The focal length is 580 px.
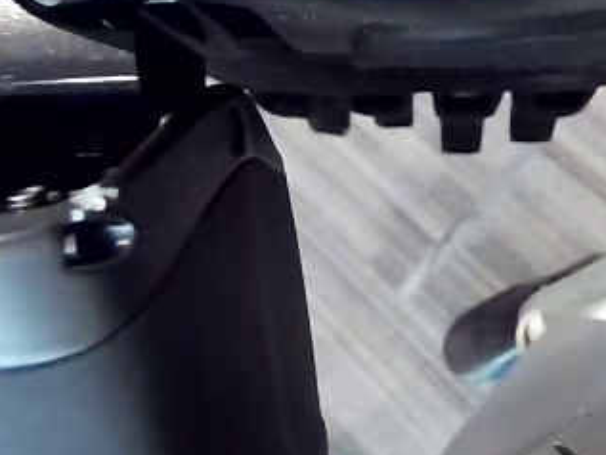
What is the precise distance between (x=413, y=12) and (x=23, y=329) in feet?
0.145

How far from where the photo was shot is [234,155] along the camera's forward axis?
6.8 centimetres

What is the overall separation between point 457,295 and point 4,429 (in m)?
0.554

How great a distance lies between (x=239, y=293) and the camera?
6.6 cm

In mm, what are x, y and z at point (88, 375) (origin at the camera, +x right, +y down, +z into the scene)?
(-17, 12, 51)

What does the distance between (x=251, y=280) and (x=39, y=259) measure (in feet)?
0.085

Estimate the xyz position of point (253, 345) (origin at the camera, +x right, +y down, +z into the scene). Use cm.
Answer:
(-0.5, 1.3, 6.9)

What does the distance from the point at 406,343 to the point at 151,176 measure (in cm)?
56.1

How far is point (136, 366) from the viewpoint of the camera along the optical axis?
53mm

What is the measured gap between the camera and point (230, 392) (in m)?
0.064

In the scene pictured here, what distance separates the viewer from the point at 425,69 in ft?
0.240

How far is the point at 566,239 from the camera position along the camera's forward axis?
0.546m

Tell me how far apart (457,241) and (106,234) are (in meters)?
0.551

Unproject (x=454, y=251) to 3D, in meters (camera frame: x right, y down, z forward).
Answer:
(0.153, 0.024, 0.575)

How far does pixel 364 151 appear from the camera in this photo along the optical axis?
60.8 centimetres

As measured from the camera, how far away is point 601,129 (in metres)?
0.541

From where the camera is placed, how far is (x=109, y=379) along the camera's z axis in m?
0.052

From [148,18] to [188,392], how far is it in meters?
0.038
